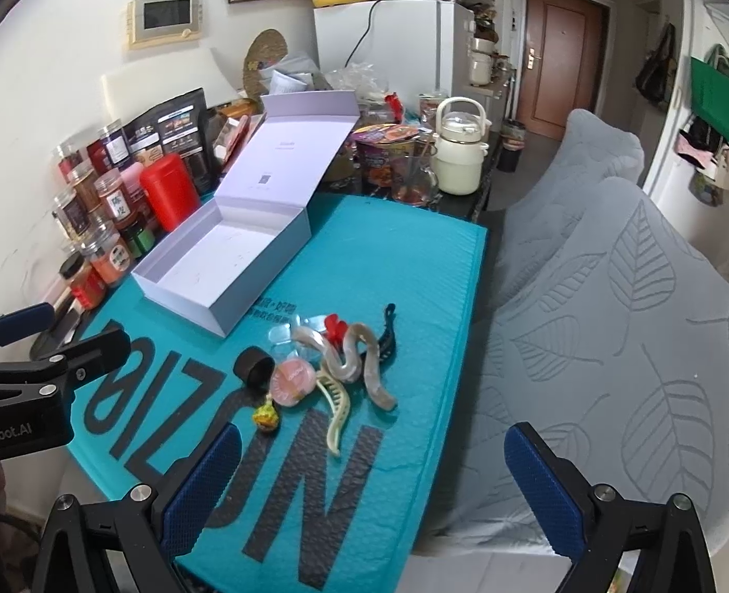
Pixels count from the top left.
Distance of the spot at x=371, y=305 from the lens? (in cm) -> Approximately 41.2 cm.
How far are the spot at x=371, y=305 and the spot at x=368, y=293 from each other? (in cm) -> About 2.2 cm.
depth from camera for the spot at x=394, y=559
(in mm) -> It's about 204 mm away.
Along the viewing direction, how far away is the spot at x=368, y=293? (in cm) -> Depth: 42.6 cm.
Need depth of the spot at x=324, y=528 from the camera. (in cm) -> I'd say 23.2 cm.
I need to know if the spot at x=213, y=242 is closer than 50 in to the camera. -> Yes
